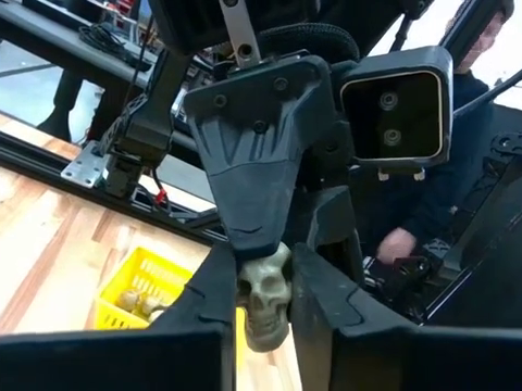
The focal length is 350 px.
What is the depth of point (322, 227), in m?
0.153
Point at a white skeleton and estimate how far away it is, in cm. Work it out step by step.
Location: (272, 308)
Edge pixels: (264, 257), (264, 351)
Apparent size = 351 - 257 = 94 px
True size: about 2.4 cm
Distance from the camera = focal length * true size / apparent size = 350 * 2.4 / 94 = 8.9 cm
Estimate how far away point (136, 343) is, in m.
0.035
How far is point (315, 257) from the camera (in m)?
0.095
